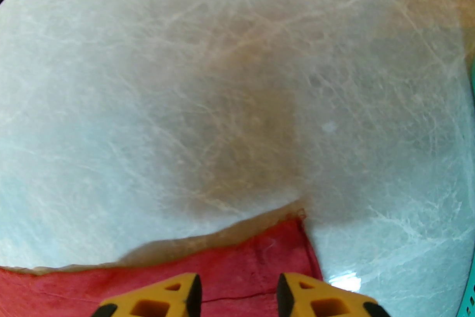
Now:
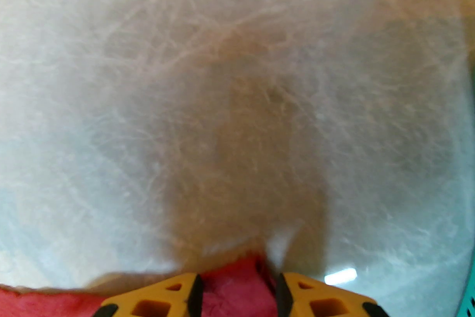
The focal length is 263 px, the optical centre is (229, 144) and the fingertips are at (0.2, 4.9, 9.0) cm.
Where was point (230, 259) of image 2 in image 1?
[272, 222]
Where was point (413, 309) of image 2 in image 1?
[425, 283]
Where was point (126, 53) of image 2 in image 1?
[189, 39]
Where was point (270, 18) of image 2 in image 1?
[311, 20]
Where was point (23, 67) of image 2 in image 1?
[74, 46]
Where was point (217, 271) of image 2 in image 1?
[258, 234]
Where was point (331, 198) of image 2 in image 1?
[357, 167]
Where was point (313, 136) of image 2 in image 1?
[344, 115]
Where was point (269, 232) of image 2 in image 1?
[307, 197]
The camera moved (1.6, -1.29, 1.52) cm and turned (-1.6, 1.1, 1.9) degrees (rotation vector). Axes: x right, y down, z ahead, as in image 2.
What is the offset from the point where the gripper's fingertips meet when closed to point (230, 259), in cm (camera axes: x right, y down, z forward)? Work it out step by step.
Match in image 1: (272, 222)
Lens distortion: too large to triangulate
Depth by eye ~ 9.0 cm
Right of the camera ~ 0.1 cm
Down from the camera ~ 4.2 cm
Offset = (right, down, depth) - fingertips = (0.1, 4.2, 9.0) - (0.2, 4.9, 9.0) = (-0.1, -0.7, 0.0) cm
Between the fingers? yes
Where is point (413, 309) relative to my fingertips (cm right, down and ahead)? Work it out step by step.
Match in image 1: (425, 283)
Lens distortion: too large to triangulate
Depth by eye ~ 8.6 cm
Right of the camera ~ 9.8 cm
Down from the camera ~ 8.7 cm
Offset = (right, down, depth) - fingertips = (9.8, 8.7, 8.6) - (0.2, 4.9, 9.0) = (9.6, 3.8, -0.4) cm
Between the fingers? no
